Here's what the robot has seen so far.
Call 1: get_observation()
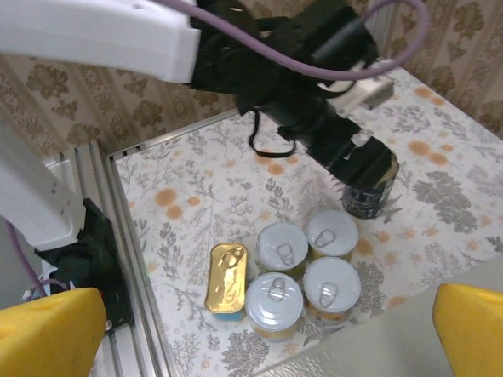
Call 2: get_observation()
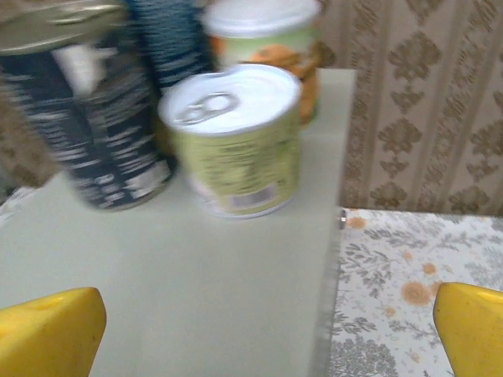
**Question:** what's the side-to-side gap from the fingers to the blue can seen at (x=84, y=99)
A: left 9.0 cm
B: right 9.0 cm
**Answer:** A

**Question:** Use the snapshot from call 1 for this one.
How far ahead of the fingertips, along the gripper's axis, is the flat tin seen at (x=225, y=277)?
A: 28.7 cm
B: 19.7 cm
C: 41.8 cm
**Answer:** A

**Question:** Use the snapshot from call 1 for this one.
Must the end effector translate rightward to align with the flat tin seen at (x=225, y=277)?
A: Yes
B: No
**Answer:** B

